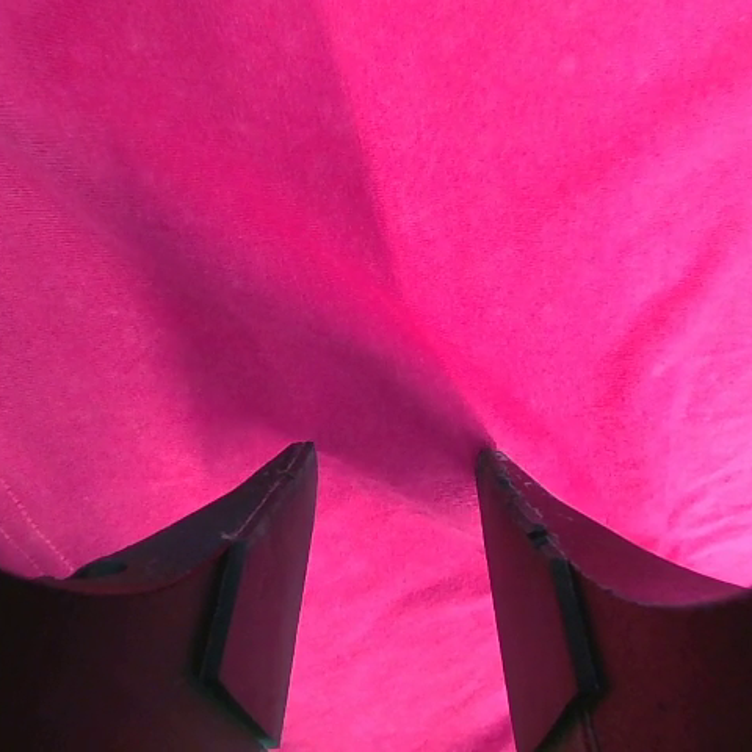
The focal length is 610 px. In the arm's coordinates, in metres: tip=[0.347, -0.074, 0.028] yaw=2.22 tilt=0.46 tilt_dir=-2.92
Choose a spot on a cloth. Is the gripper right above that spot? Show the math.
Cloth: at (585, 235)
Where the gripper would land: (386, 430)
Offset right in the image ≈ 0.047 m
Offset up in the image ≈ 0.051 m
Image right, in the arm's axes = (cos(yaw), sin(yaw)) = (cos(2.22), sin(2.22)) = (-0.605, 0.797)
Image up, in the arm's axes = (-sin(yaw), cos(yaw)) = (-0.797, -0.605)
Move = offset right * image right + offset up * image up = 0.047 * (-0.605, 0.797) + 0.051 * (-0.797, -0.605) = (-0.069, 0.007) m
Goal = tip + move = (0.347, -0.074) + (-0.069, 0.007) = (0.278, -0.067) m
Length of the move = sqrt((-0.069)^2 + 0.007^2) = 0.069 m
Lined up (within 0.02 m)? 0.069 >= 0.02, so no
